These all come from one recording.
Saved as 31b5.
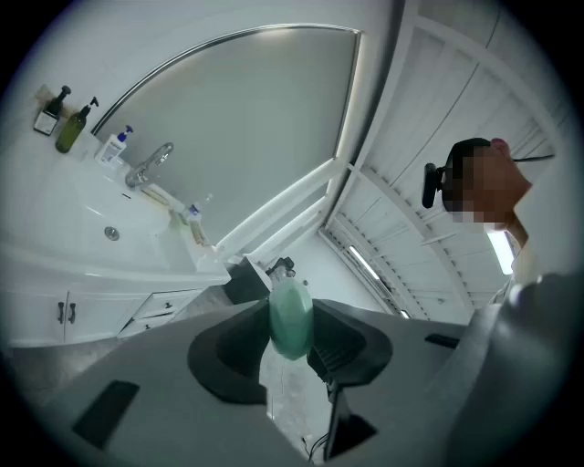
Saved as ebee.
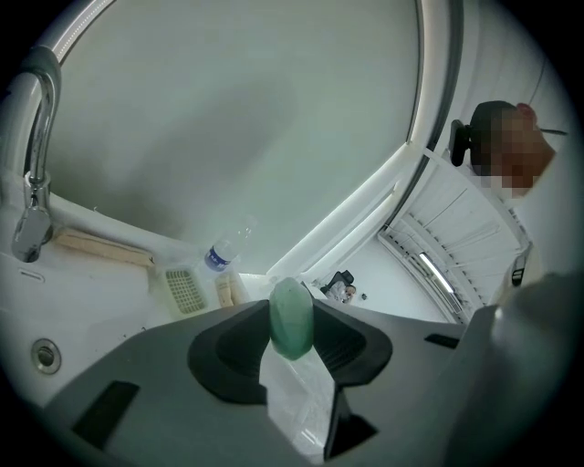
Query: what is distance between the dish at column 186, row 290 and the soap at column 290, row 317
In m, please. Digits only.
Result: 0.29
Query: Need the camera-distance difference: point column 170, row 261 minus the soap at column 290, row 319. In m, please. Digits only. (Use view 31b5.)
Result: 0.37
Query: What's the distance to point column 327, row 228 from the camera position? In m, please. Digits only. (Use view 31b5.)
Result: 4.24
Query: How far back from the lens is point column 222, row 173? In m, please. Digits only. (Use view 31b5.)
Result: 0.96
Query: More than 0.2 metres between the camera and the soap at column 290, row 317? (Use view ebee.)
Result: no
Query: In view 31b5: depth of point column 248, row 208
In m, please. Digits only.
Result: 1.55
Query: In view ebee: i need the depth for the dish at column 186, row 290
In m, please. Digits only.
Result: 0.25
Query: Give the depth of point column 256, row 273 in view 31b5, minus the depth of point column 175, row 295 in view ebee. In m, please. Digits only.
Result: 1.65
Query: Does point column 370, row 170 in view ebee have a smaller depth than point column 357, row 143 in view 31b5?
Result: yes
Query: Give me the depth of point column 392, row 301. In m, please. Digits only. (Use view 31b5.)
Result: 3.39
